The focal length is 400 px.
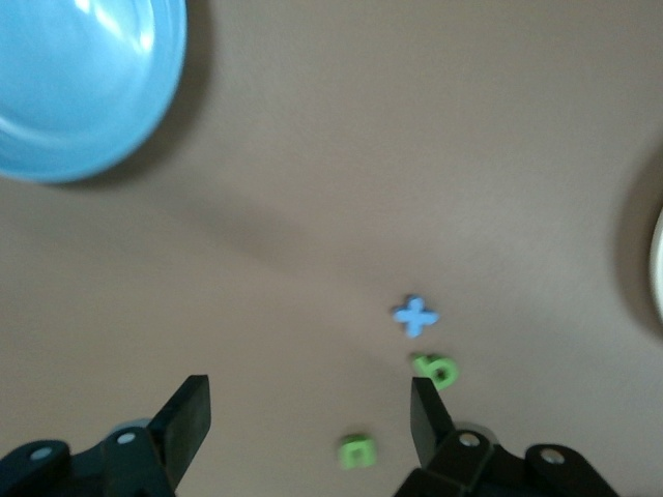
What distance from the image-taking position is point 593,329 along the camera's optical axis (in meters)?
0.301

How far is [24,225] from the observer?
0.287m

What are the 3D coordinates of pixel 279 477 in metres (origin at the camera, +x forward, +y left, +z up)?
(0.329, 0.046, -0.186)

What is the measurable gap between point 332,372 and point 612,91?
0.909 feet

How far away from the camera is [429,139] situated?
272 millimetres

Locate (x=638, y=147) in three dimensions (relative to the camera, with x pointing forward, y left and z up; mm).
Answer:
(272, -208, 72)

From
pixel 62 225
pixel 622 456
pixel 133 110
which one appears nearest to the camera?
pixel 133 110

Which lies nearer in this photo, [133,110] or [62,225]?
[133,110]

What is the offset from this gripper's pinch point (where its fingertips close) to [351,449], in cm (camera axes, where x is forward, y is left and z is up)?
(15.2, -2.4, -9.4)

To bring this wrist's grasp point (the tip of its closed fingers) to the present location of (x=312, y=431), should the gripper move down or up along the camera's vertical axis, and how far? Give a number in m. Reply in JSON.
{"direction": "down", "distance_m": 0.080}

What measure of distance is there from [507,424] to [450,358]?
7.5 centimetres

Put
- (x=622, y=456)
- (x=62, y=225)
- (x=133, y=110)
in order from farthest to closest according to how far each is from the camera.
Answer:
(x=622, y=456)
(x=62, y=225)
(x=133, y=110)

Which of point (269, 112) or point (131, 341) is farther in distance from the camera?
point (131, 341)

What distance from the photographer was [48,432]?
322 mm

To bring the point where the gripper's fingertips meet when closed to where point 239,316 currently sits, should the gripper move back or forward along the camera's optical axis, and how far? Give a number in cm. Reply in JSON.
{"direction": "forward", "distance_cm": 13.6}

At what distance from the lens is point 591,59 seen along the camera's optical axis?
26.1 centimetres

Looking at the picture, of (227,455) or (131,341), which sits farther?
(227,455)

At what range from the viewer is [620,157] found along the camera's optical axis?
27.4 cm

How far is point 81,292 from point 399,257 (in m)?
0.237

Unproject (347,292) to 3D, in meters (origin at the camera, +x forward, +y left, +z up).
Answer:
(0.295, -0.009, -0.029)

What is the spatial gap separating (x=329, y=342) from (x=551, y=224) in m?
0.182

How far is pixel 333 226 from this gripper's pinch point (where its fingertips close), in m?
0.146

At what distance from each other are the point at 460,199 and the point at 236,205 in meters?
0.157

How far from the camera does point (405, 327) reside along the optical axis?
0.301m

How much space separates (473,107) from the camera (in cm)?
26.8

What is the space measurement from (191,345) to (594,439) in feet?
1.077

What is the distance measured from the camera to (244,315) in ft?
0.984
